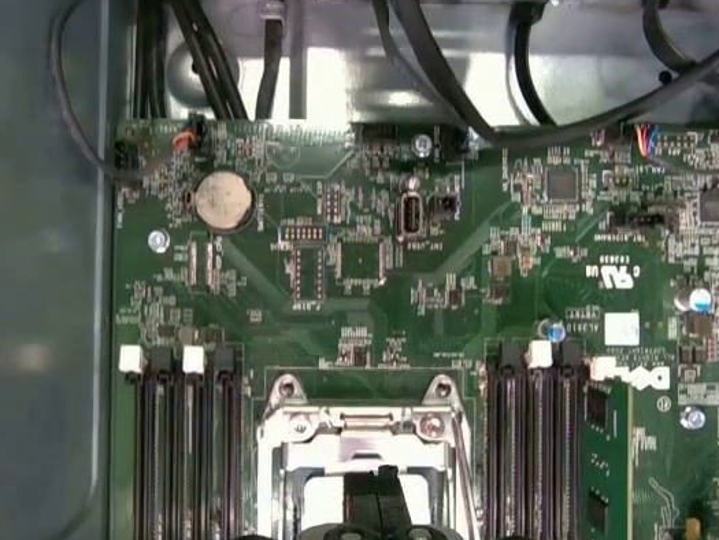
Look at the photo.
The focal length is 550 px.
Give me the depth of the spot at pixel [348, 529]. Answer in a sentence. In this image, the depth of the spot at pixel [348, 529] is roughly 11.0 cm.
Which of the spot at pixel [265, 45] and the spot at pixel [7, 509] is the camera farther from? Answer in a sentence. Of the pair the spot at pixel [265, 45] and the spot at pixel [7, 509], the one farther out is the spot at pixel [265, 45].
How far away does the spot at pixel [614, 270] sit from the point where this was shot? Answer in a sentence. The spot at pixel [614, 270] is at a depth of 20.0 cm.
Where along the depth axis is the spot at pixel [437, 156], counting from the camera? Answer in a sentence. The spot at pixel [437, 156] appears at a camera distance of 19.8 cm.
Range to the spot at pixel [410, 215]? Answer in a sentence. The estimated depth of the spot at pixel [410, 215] from the camera is 18.5 cm.
